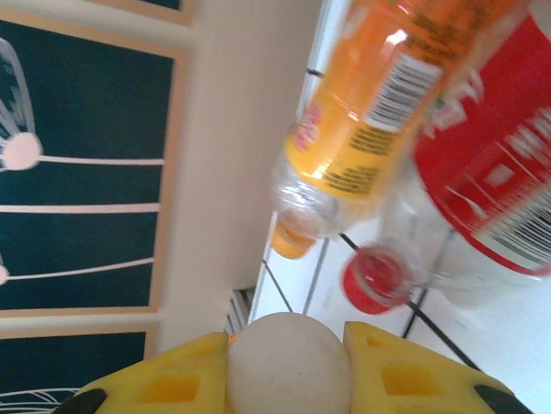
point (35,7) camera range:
31 cm
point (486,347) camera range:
15 cm
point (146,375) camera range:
7 cm
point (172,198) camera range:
42 cm
